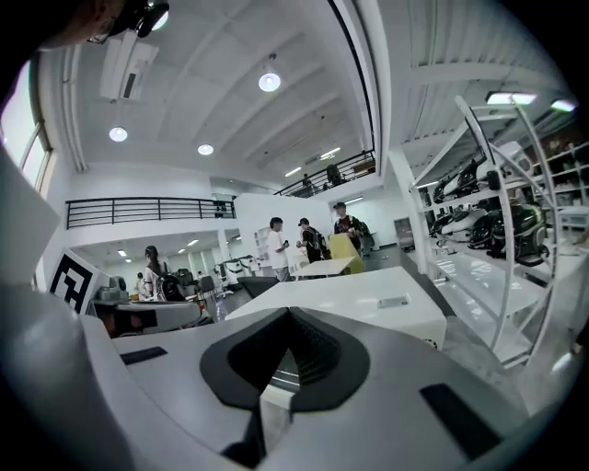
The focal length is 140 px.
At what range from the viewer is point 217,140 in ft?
13.943

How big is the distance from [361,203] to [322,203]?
2081mm

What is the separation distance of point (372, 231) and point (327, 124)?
15.450ft

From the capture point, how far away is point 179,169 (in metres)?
3.897

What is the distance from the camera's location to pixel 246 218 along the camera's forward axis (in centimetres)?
512.9

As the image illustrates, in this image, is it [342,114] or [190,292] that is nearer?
[190,292]

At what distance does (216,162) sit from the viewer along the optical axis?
502.2 centimetres

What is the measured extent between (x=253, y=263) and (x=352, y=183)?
472.9 centimetres

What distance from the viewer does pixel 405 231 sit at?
13.863 ft

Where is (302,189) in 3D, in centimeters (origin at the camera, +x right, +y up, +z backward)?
(51.1, 212.9, -586.8)

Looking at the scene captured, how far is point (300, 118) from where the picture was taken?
13.691 feet

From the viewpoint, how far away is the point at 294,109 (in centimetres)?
376.4

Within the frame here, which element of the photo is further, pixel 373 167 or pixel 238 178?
pixel 238 178

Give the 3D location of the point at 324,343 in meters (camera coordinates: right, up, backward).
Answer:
(0.019, -0.061, -0.066)

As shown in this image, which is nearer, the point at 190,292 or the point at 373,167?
the point at 190,292

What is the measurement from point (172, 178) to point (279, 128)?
430.4 cm

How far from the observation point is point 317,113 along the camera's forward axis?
13.141 feet

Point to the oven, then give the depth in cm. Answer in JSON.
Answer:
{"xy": [354, 299], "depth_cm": 25.5}
